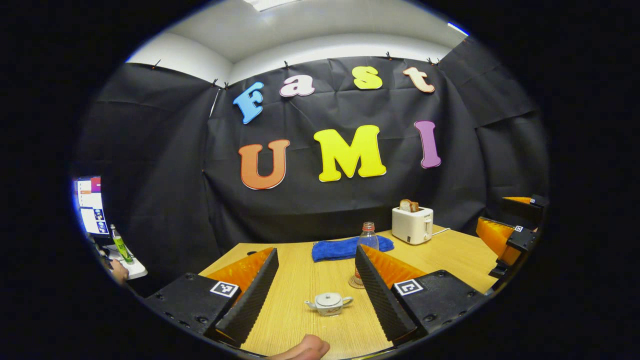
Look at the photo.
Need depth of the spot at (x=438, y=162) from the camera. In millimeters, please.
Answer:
About 657 mm.
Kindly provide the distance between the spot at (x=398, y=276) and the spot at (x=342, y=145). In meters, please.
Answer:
About 0.733 m.
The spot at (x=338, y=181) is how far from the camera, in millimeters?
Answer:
About 751 mm.
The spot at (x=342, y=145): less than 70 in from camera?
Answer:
Yes.
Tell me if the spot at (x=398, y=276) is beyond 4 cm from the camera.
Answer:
Yes.
